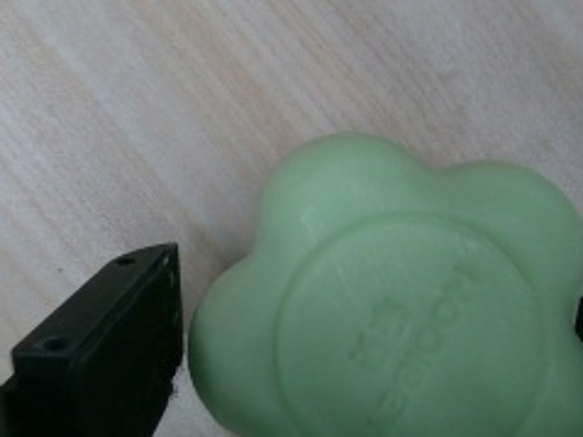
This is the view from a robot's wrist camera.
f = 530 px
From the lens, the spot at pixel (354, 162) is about 7.7 cm away.
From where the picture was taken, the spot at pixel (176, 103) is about 11.2 cm away.
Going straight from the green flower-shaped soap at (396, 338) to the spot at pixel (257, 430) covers 2.3 cm.
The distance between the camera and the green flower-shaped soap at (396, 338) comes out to 7.4 cm.
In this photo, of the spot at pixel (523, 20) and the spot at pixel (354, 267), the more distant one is the spot at pixel (523, 20).
